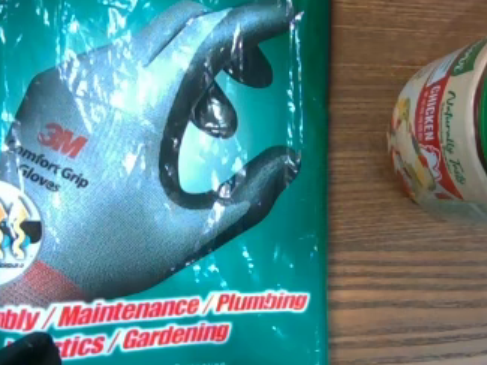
Operator: The green glove pack should sit in the middle of the final image. Trimming is not allowed, only adding canvas: which side, left or right?
Robot: Left
Operator: The green glove pack would vanish from the frame earliest under a pan in which direction, right or left?
Robot: Right
